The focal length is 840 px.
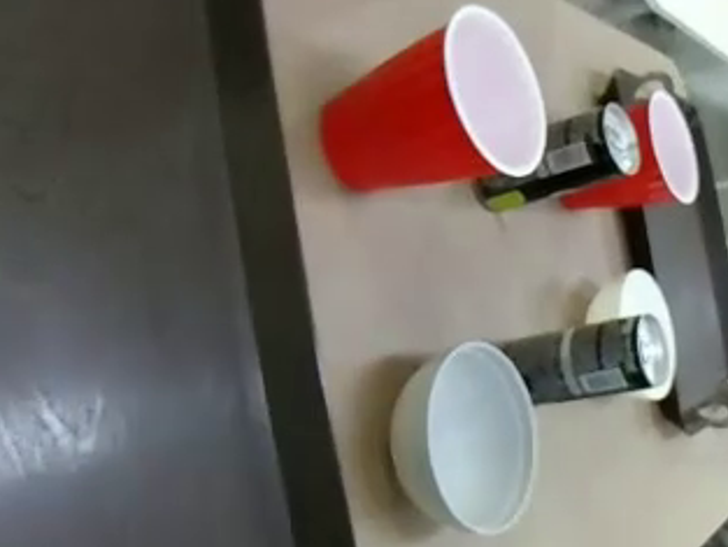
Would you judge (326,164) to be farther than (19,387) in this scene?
Yes

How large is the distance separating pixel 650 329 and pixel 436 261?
15.0cm

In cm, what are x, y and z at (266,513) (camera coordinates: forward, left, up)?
(40.9, 5.0, -11.9)

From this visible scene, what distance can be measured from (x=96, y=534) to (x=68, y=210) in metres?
0.138

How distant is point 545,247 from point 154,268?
365 millimetres

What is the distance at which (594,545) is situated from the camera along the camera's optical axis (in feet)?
2.088

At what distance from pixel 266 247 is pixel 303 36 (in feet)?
0.471

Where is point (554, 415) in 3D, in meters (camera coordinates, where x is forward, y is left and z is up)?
(0.622, -0.144, -0.108)

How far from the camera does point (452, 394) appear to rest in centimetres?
49.3

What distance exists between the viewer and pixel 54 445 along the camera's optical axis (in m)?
0.329

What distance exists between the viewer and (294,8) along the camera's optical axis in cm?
48.3

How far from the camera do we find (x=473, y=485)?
485 mm

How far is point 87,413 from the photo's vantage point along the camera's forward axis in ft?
1.129

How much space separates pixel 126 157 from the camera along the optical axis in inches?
15.01

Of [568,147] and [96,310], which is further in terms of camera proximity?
[568,147]

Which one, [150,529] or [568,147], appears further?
[568,147]

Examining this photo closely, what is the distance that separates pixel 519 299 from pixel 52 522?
39.1 centimetres

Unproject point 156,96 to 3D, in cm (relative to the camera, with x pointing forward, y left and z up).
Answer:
(40.1, 10.2, 8.6)

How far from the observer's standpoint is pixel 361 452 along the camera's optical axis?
0.456m

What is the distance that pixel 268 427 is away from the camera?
421 mm

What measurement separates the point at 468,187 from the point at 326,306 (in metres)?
0.178
